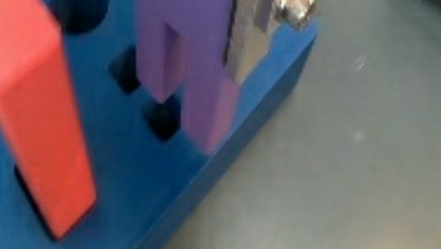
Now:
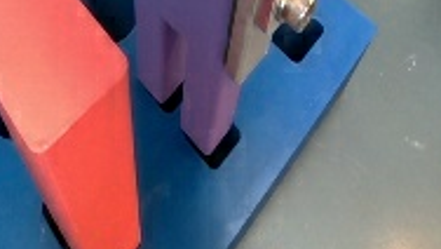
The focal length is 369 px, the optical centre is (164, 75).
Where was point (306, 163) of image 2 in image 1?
[255, 148]
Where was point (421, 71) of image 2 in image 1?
[366, 72]
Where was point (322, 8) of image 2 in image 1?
hidden
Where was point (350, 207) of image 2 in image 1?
[292, 188]
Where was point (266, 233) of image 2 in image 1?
[215, 206]
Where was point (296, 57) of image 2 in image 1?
hidden
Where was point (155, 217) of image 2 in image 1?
[109, 180]
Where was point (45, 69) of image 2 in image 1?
out of view
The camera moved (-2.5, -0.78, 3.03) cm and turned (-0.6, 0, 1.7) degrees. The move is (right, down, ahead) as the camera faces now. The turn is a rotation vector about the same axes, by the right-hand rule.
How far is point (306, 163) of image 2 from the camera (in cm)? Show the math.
Match in image 1: (255, 148)
Lens distortion: small, but non-square pixels can throw off triangulation
Depth by eye ≈ 24.0 cm
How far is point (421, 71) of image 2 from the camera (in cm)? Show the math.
Match in image 1: (366, 72)
Lens distortion: small
Without the rotation = (366, 72) rotated by (0.6, 0, -1.7) degrees = (366, 62)
Shift in x = 366 - 421 = -55 px
Pixels from centre = 366 - 164 = 202 px
Depth = (focal length * move right - pixels from centre * move ahead) / shift = (369 * (-2.5) - 202 * 3.03) / (-55) = (-922.5 - 612.06) / (-55) = -1534.56 / (-55) = 27.9 cm
